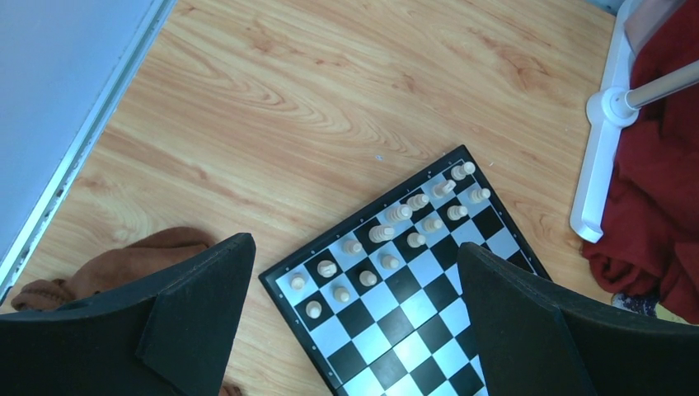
On which side, left or right, of the fingers is the brown cloth at pixel column 163, row 249? Reply in plain English.
Answer:
Should be left.
how much do we shift the wrist sideways to center the fingers on the board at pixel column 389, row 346
In metres, please. Reply in plain English.
Answer:
Something like 0.036 m right.
how far do I still have to push forward to be even with the board
In metres, please. Reply in plain English.
Answer:
Roughly 0.044 m.
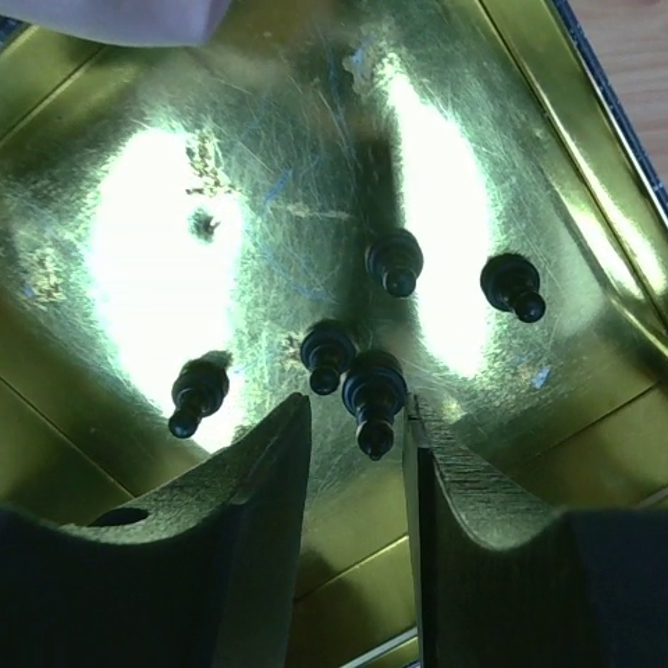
On which side, left or right, of the fingers is the gold tray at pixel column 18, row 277? Reply in plain English.
Answer:
Should be left.
how far do I still have to push forward to be even with the gold tray
In metres, please. Reply in plain English.
Answer:
Roughly 0.036 m.
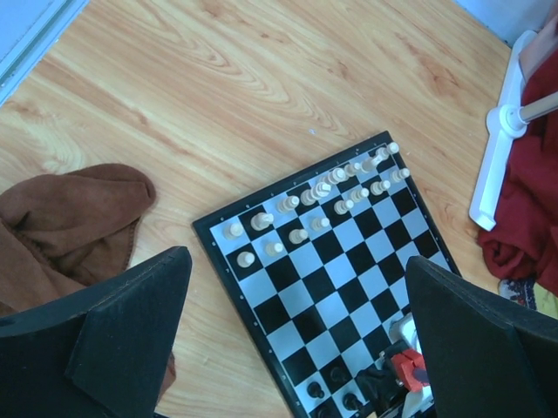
On which side, left or right, of the fingers is the board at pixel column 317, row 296? Reply in plain English.
Answer:
Should be right.
how far do I still have to push forward to be even with the board
In metres, please. Reply in plain English.
Answer:
Roughly 0.119 m.
